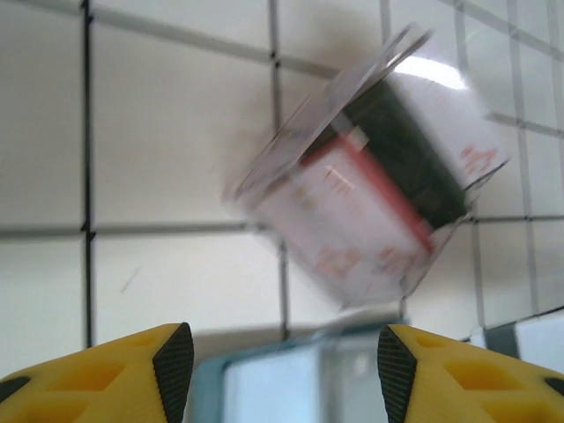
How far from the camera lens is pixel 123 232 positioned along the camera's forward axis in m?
0.16

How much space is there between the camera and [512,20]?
1.211 ft

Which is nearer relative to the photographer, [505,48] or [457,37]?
[457,37]

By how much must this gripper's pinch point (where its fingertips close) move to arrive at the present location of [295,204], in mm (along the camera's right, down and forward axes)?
(6, -39, 83)

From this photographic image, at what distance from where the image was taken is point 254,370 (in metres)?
0.18

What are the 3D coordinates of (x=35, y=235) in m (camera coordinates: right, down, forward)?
(-0.101, 0.009, 0.143)

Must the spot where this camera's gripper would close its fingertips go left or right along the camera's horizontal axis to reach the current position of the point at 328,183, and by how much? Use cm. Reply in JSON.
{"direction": "right", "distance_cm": 2.2}

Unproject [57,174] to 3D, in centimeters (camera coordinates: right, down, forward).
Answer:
(-9.5, -1.7, 14.8)

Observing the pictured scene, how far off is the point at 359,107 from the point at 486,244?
22.3cm

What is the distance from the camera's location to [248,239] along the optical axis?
0.19m

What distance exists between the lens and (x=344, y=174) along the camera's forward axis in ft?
0.54

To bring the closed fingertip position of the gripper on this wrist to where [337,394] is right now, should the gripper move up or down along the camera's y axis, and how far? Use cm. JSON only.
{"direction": "down", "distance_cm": 7.7}

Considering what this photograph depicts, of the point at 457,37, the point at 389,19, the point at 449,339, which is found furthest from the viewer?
the point at 457,37

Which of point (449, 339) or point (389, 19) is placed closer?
point (449, 339)

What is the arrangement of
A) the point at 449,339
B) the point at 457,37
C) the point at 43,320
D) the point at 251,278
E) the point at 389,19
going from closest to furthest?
the point at 449,339 < the point at 43,320 < the point at 251,278 < the point at 389,19 < the point at 457,37

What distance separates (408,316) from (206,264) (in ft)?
0.52

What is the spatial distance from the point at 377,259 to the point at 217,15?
0.16 m

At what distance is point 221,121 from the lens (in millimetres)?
189

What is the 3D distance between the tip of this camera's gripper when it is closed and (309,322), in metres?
0.12

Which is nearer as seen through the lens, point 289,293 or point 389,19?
point 289,293

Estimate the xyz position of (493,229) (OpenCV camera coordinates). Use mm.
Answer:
(200, 15, 323)

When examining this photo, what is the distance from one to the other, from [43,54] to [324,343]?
0.20 m

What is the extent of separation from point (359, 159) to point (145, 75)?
4.41 inches

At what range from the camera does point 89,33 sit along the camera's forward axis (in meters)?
0.16

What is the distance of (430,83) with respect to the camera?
182 millimetres

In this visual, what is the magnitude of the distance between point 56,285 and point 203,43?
0.454 ft

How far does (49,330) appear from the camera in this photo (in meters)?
0.14
